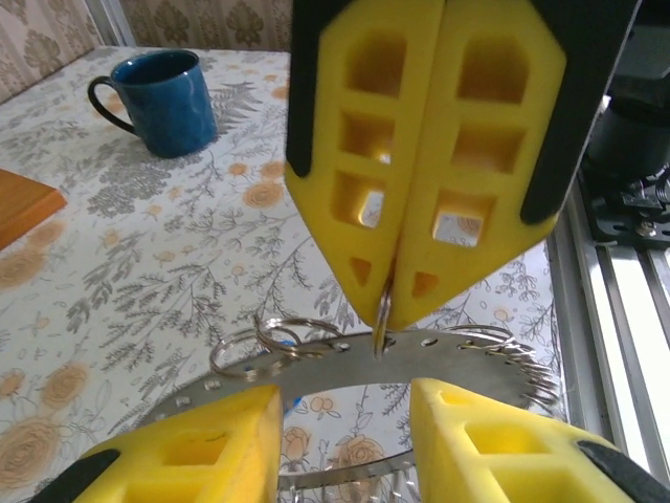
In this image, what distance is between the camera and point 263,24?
67.5 cm

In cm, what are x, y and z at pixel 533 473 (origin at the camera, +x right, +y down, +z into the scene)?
(2.8, 3.2, 5.9)

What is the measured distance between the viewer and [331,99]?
0.240ft

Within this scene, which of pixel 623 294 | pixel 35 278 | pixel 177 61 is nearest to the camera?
pixel 623 294

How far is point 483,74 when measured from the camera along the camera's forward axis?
0.068 metres

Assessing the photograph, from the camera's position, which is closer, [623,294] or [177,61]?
[623,294]

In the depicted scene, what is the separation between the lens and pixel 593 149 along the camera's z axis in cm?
36.6

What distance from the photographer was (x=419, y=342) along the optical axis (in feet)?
0.332

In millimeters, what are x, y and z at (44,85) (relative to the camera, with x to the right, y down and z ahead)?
(-443, -251, 608)

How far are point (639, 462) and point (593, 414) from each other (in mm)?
29

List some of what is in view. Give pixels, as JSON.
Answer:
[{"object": "keyring", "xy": [511, 347]}]

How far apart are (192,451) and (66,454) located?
0.747 ft

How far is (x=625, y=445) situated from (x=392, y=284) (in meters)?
0.227

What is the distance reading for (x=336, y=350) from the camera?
0.323 ft

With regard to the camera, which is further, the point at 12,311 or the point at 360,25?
the point at 12,311

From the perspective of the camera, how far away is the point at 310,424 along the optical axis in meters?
0.241

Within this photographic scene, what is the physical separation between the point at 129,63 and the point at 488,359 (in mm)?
471

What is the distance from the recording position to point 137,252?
351 mm
